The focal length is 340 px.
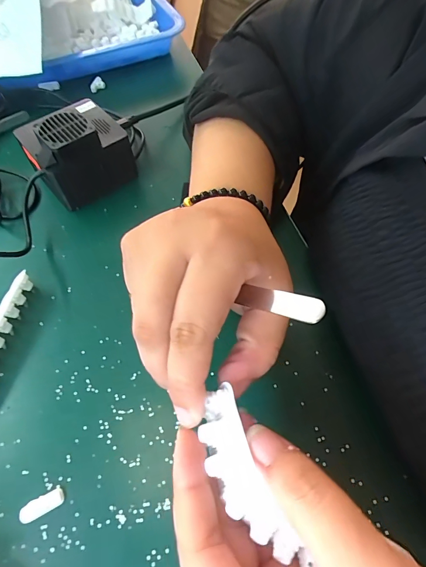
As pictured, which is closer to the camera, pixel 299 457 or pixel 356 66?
pixel 299 457

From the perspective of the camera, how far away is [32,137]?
0.901 ft

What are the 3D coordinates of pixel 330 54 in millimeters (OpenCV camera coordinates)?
(89, -174, 257)

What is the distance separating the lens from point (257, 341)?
0.520 feet

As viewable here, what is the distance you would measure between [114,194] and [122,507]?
24.4 centimetres

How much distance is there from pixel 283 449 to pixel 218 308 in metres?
0.060

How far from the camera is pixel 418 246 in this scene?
0.631 ft

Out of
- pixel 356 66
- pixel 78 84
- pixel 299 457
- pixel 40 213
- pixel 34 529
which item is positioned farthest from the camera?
pixel 78 84

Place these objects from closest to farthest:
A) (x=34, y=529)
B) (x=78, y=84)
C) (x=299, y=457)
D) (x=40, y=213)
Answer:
(x=299, y=457) < (x=34, y=529) < (x=40, y=213) < (x=78, y=84)

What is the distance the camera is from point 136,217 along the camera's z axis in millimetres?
301

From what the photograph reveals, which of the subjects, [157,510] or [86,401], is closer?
[157,510]

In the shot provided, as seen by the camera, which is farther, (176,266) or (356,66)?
(356,66)

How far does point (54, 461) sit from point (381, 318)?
0.697ft

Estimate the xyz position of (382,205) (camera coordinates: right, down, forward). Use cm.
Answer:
(10.6, -4.9, 21.2)

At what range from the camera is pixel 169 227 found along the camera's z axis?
5.78 inches

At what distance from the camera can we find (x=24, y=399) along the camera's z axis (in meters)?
0.224

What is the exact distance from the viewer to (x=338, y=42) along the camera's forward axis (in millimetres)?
250

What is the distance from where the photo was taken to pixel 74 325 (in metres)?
0.249

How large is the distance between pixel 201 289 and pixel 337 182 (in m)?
0.168

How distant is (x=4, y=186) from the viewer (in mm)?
318

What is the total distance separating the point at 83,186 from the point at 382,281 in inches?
9.77

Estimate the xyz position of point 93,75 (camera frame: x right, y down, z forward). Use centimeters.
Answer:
(-14.6, -25.4, 41.4)

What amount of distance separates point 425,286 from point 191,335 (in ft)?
0.445
